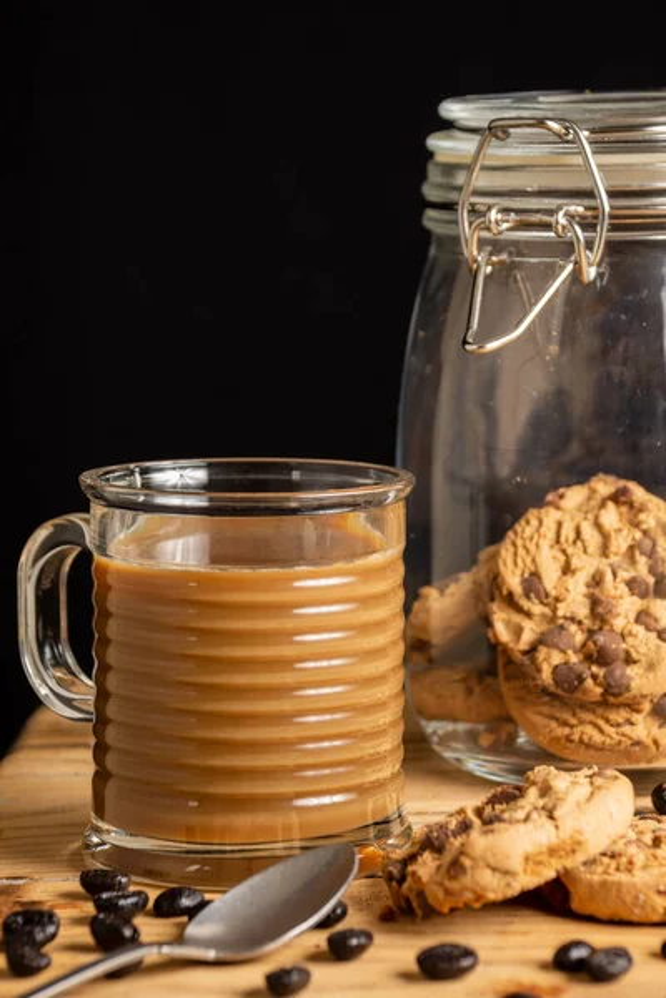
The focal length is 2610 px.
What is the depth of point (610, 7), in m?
0.87
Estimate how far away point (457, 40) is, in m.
0.87
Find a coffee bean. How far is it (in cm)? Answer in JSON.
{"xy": [447, 962], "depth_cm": 55.7}
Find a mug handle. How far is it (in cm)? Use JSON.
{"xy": [52, 617], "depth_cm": 66.1}
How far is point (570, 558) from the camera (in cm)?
67.7
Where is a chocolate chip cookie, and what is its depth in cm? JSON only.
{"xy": [510, 840], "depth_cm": 57.0}
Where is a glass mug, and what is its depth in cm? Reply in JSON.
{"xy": [228, 659], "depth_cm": 60.2}
